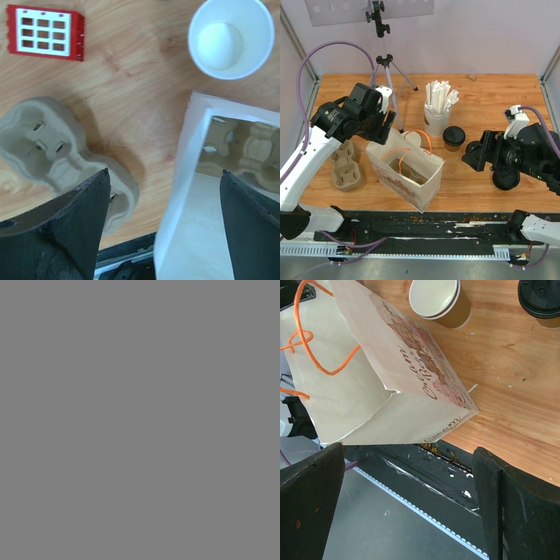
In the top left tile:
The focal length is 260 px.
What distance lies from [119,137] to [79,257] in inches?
12.84

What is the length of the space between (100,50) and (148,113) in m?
0.12

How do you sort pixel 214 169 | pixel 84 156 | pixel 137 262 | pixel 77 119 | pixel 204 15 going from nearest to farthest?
pixel 204 15 → pixel 84 156 → pixel 214 169 → pixel 77 119 → pixel 137 262

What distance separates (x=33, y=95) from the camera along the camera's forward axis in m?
0.42

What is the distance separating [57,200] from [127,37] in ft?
1.09

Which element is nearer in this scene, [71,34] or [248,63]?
[248,63]

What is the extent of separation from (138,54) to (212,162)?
0.20m

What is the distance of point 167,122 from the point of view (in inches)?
15.74

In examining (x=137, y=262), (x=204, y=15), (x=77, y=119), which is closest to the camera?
(x=204, y=15)

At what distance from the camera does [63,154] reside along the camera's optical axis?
36.9cm

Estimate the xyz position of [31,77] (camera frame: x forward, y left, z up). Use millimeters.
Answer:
(418, 166, 96)

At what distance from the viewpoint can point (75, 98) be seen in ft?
1.36

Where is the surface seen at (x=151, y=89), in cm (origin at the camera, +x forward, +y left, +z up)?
(39.3, -1.8, 7.5)

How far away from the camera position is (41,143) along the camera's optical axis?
399 mm

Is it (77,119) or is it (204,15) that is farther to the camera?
(77,119)

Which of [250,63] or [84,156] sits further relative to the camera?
[84,156]

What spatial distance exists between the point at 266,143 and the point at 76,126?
262mm

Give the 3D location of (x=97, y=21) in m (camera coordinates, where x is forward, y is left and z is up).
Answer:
(0.384, 0.061, 0.171)

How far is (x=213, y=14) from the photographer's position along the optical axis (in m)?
0.29

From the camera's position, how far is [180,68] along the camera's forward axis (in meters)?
0.38

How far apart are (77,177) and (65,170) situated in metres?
0.02

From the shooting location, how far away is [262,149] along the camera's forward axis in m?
0.34

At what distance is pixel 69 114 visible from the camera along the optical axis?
367 millimetres
